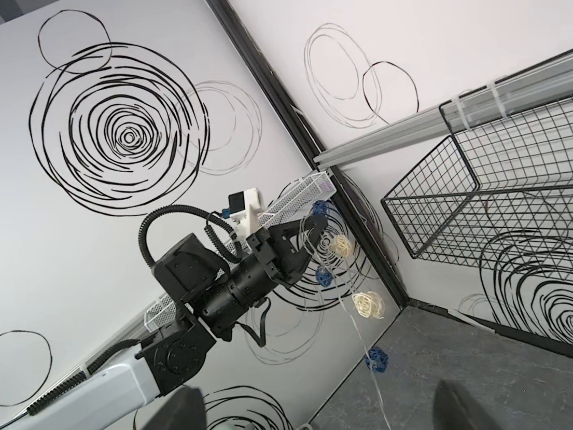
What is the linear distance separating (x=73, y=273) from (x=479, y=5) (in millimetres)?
767

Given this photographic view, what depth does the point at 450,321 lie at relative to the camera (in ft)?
2.42

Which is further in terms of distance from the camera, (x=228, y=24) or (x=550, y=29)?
(x=228, y=24)

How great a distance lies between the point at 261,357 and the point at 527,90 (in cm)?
70.7

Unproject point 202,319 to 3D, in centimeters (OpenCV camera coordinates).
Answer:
(-10.6, 12.6, 47.0)

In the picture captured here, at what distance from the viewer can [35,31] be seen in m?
0.68

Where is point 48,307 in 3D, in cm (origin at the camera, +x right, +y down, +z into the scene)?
(-42.8, 15.6, 68.3)

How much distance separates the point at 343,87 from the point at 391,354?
54.8cm

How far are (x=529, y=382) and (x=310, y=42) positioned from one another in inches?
25.97

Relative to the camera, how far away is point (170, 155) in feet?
2.48

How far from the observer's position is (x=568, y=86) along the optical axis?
0.31 meters

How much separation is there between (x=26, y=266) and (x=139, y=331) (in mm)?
222

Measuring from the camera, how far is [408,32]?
46.5cm

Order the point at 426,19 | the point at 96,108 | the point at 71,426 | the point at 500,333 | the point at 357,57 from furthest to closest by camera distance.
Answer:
the point at 96,108, the point at 500,333, the point at 357,57, the point at 426,19, the point at 71,426

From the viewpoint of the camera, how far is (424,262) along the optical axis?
795 mm

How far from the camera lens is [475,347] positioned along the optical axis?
0.64 m

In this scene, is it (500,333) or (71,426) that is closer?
(71,426)

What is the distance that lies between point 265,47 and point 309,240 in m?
0.50

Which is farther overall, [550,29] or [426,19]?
[426,19]

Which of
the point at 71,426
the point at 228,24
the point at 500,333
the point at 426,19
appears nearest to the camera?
the point at 71,426

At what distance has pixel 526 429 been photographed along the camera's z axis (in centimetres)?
48.1

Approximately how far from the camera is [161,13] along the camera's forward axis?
753mm

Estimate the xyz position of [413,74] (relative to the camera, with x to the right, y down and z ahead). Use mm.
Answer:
(193, -199, 504)
